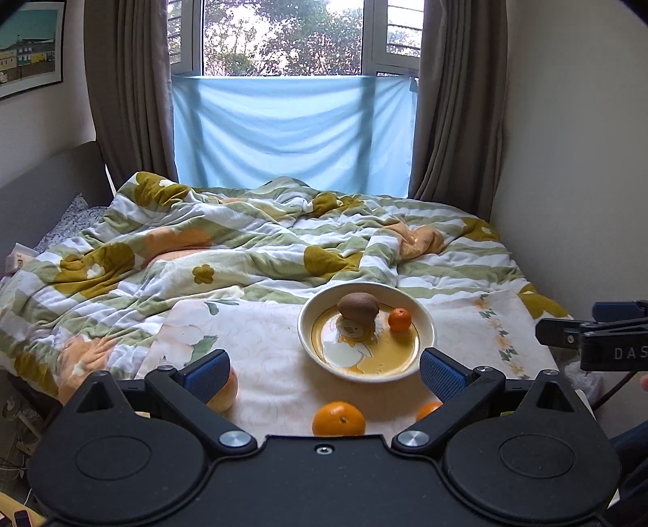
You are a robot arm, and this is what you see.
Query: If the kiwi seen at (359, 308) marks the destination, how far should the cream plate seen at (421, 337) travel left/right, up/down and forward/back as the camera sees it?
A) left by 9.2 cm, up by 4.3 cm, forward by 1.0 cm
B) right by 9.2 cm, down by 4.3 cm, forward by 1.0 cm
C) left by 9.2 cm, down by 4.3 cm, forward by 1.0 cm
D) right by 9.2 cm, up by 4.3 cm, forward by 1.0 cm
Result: A) left by 9.2 cm, up by 4.3 cm, forward by 1.0 cm
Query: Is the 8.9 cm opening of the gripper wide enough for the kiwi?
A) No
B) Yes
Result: B) Yes
